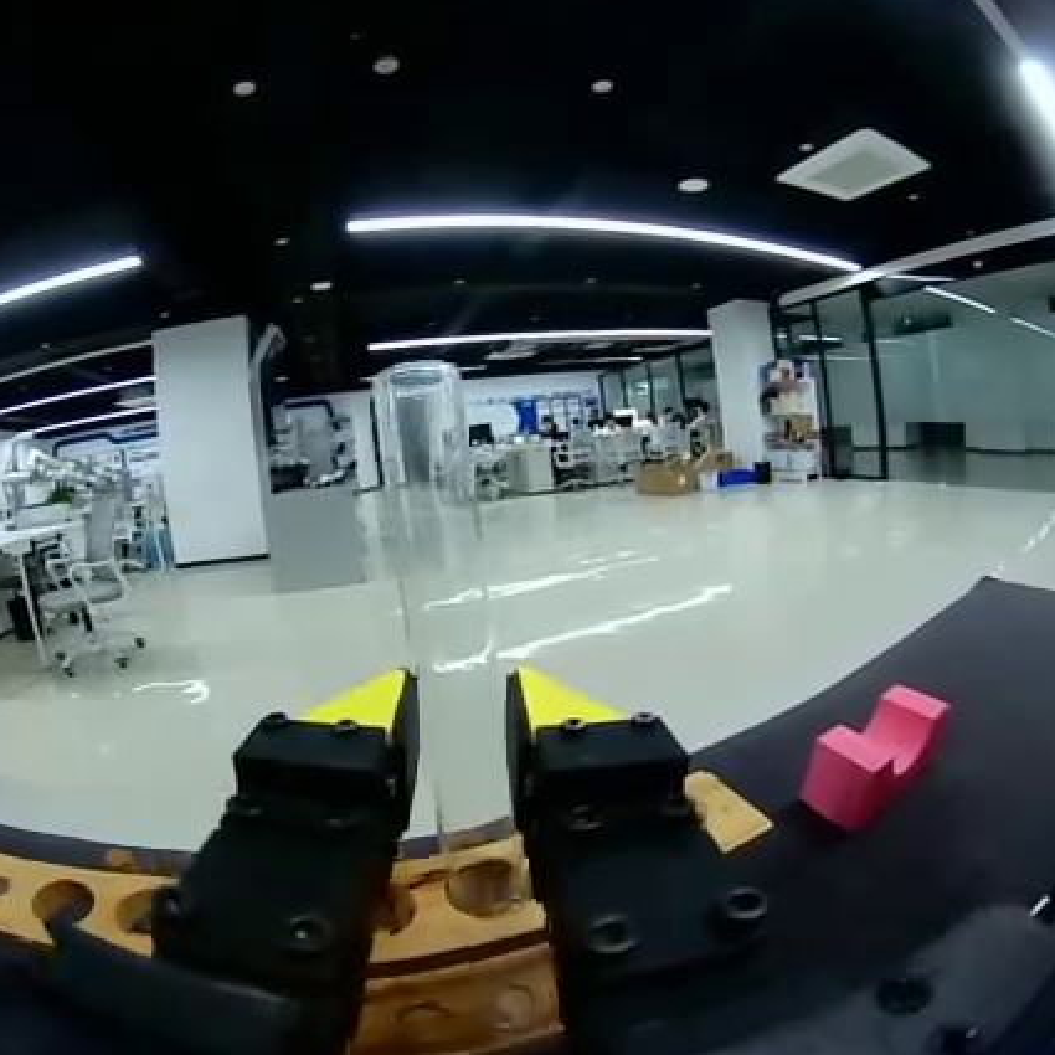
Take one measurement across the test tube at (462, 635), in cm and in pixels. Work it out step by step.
Physical span ≈ 1.6 cm
Endpoints: (409, 643), (493, 631)
Span in the image = √((493 − 409)² + (643 − 631)²) = 85 px
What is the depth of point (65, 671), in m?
2.02
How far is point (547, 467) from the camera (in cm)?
581.5
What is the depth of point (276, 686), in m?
2.05
